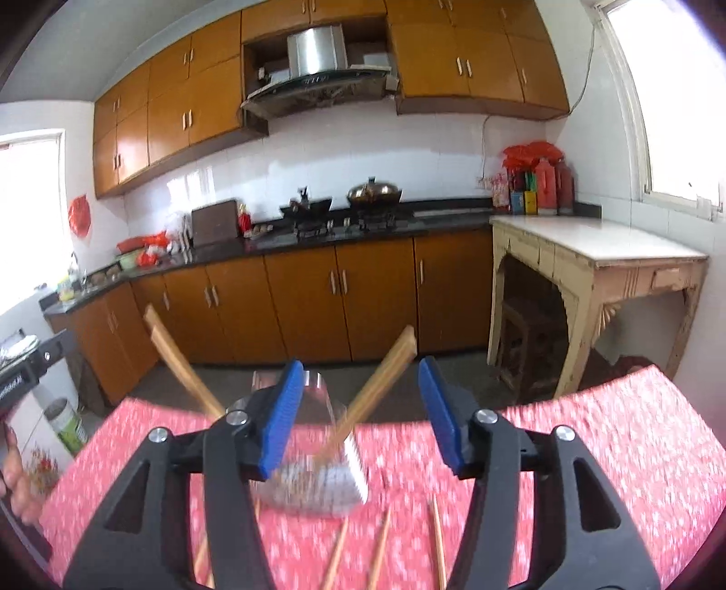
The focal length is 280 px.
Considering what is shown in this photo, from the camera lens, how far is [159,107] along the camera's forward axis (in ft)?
3.903

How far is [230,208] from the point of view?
1.759m

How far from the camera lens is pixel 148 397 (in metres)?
1.313

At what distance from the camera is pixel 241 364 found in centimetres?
162.8

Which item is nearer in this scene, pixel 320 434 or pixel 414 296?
pixel 320 434

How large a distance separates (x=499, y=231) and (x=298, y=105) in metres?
1.394

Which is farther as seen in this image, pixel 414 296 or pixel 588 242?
pixel 414 296

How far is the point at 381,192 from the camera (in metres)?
1.394

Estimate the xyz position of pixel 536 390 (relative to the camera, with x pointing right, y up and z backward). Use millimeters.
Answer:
(809, -439, -1057)

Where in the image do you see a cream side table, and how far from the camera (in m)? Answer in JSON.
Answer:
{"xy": [590, 254], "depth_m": 0.495}

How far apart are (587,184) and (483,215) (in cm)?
76.2

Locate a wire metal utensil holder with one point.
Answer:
[318, 481]

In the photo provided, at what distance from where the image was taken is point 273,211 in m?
1.810

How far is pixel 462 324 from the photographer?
1.441m

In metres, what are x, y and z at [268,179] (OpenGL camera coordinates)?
(-0.646, 0.806, -1.733)

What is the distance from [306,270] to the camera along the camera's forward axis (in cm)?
136.4

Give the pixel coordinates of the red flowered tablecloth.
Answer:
[613,436]

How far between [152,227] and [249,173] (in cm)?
108.5

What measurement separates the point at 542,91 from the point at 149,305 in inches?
113.82
